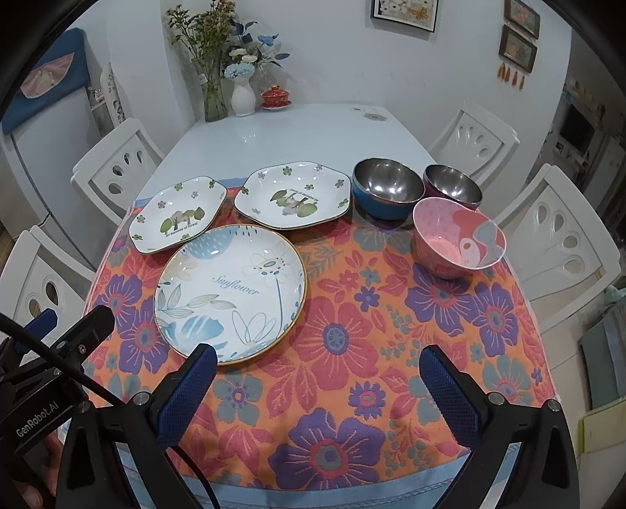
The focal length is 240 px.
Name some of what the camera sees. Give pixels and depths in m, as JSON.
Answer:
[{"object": "purple steel bowl", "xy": [452, 186], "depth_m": 0.385}, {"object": "pink bowl", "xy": [458, 237], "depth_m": 0.340}, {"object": "floral cloth", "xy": [352, 352], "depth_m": 0.261}, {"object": "blue steel bowl", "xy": [387, 188], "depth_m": 0.380}, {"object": "round Sunflower plate", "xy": [231, 292], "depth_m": 0.297}]

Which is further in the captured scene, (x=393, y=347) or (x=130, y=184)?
(x=130, y=184)

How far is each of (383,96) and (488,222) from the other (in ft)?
2.703

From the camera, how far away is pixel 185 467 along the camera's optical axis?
0.570ft

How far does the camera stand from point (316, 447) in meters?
0.201

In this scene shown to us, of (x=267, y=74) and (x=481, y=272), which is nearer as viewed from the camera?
(x=481, y=272)

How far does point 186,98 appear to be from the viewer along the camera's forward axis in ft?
2.039

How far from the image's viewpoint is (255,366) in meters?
0.250

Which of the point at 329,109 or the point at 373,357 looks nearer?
the point at 373,357

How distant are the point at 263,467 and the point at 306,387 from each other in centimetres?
10.3

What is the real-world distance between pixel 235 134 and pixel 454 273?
693mm

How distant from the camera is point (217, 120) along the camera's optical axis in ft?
2.359

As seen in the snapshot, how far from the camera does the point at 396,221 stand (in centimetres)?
37.8

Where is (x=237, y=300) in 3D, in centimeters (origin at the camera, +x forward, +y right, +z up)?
(29.1, -9.7, -2.7)

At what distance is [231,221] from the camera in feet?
1.227

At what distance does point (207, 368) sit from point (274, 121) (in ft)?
2.648

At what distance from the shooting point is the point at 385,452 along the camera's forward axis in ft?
0.639

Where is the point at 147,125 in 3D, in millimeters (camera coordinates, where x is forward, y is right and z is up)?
(600, -628, 573)
